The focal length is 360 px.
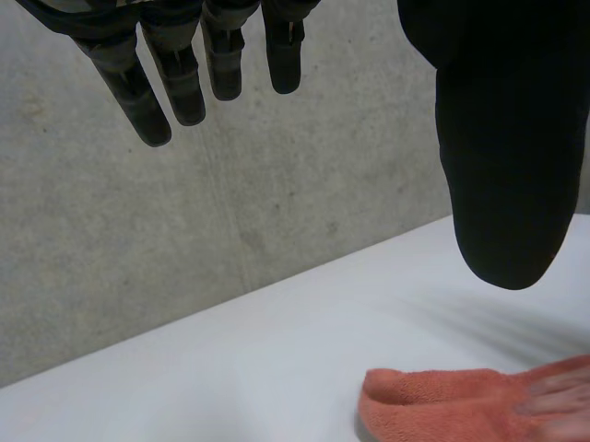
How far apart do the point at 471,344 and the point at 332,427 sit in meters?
0.190

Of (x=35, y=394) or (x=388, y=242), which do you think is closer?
(x=35, y=394)

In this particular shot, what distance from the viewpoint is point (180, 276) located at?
2.210 ft

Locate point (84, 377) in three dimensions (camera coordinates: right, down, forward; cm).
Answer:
(-32.3, 23.4, 54.8)

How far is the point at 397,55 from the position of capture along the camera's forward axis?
2.658 feet

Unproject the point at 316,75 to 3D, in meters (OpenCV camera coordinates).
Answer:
(0.042, -0.304, 0.735)

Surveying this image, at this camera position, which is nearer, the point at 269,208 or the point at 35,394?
the point at 35,394

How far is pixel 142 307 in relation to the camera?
65.2 cm

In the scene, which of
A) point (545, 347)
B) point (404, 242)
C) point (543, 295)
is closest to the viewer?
point (545, 347)

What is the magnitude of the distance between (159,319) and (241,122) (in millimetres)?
397

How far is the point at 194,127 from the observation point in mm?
653

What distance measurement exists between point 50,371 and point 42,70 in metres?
0.482

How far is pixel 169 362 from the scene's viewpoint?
53.4 cm

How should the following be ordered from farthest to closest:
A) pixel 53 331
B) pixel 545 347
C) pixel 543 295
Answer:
pixel 53 331 → pixel 543 295 → pixel 545 347

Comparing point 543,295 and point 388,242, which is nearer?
point 543,295

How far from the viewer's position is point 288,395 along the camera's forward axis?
40.3 centimetres

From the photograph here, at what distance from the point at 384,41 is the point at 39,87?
66.6cm

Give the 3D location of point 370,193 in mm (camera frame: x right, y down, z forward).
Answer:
(169, -69, 825)

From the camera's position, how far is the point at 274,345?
0.511m

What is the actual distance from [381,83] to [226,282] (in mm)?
545

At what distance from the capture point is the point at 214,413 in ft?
1.318

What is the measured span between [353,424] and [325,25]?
0.711 metres

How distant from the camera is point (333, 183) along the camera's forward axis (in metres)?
0.782
